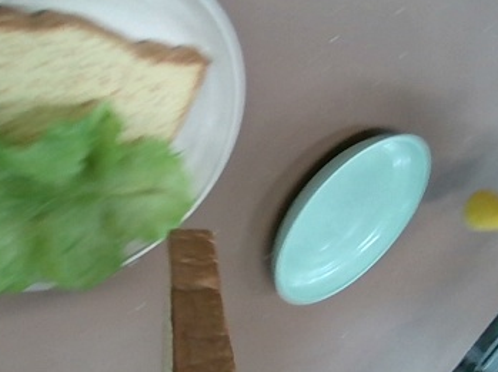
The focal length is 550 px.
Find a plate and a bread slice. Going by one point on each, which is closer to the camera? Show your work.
Plate: at (354, 208), depth ≈ 57.7 cm
Bread slice: at (12, 73), depth ≈ 26.0 cm
Compare the depths: 26.0 < 57.7
Closer to the camera: bread slice
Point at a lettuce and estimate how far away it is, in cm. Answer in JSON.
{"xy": [9, 215], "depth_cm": 27.8}
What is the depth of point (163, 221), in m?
0.353
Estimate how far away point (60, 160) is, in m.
0.275
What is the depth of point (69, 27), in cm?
26.3
